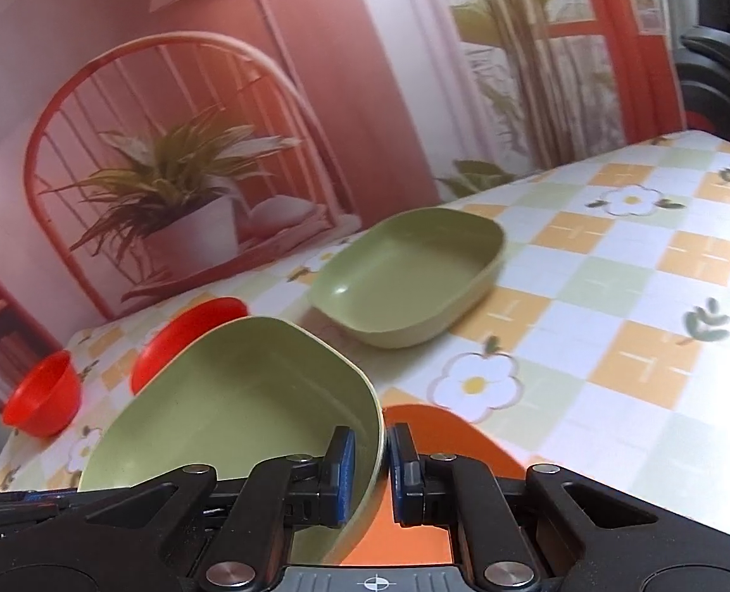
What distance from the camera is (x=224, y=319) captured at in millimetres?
394

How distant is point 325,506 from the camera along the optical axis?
0.294 feet

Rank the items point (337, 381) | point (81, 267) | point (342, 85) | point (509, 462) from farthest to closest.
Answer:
point (81, 267) → point (342, 85) → point (509, 462) → point (337, 381)

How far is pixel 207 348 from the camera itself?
0.208 m

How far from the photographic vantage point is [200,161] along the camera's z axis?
569 mm

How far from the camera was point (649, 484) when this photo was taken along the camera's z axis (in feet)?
0.609

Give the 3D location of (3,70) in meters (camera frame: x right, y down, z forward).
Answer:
(-0.459, -0.297, 0.418)

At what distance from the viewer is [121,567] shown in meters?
0.051

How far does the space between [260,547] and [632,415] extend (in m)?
0.226

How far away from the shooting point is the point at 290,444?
171 mm

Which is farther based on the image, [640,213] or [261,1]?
[261,1]

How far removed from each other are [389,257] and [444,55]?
0.959ft

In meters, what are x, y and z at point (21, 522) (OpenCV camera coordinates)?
(-0.119, 0.075, 0.116)

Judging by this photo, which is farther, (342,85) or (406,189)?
(406,189)

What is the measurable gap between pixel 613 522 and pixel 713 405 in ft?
0.638

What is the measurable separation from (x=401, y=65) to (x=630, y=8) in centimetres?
33.2

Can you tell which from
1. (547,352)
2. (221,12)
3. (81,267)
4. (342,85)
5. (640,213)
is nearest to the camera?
(547,352)

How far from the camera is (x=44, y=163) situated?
506mm

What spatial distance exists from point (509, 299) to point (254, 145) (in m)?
0.392

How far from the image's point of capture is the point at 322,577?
5.6 cm

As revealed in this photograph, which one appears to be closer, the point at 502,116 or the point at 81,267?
the point at 502,116

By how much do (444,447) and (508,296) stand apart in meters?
0.147

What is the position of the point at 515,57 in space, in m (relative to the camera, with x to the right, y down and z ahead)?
(0.189, -0.307, 0.526)
